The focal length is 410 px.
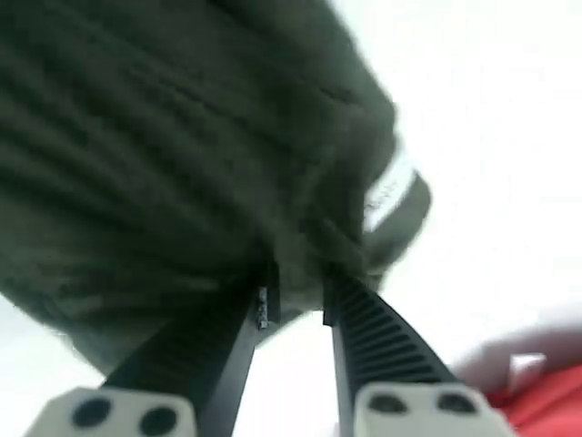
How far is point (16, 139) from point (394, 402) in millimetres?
107

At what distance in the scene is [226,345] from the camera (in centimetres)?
9.5

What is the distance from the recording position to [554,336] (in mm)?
180

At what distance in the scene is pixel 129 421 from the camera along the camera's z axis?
7.0 centimetres

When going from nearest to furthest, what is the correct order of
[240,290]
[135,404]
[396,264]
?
[135,404] → [240,290] → [396,264]

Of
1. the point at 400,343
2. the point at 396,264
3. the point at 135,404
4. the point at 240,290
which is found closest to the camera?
the point at 135,404

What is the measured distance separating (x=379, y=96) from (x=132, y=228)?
0.271 feet

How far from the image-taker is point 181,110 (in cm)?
11.0

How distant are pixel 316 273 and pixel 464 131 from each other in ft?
0.23

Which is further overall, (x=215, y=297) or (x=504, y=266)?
(x=504, y=266)

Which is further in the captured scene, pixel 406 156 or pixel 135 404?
pixel 406 156

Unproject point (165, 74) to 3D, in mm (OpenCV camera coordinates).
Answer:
(-31, -36, 107)

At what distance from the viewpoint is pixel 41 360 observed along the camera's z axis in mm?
133

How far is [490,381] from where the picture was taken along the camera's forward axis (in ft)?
0.59

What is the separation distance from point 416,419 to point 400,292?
87 millimetres

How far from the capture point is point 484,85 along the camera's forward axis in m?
0.14

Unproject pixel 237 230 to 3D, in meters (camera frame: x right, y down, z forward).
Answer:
(-0.015, 0.005, 0.125)

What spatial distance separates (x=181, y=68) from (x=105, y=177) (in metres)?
0.04

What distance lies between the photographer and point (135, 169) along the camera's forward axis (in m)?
0.11

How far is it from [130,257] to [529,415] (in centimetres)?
17.0

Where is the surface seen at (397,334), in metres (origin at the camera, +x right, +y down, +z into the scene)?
(0.026, 0.029, 0.098)

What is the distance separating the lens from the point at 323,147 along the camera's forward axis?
4.81 inches

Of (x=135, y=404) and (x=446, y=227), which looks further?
(x=446, y=227)
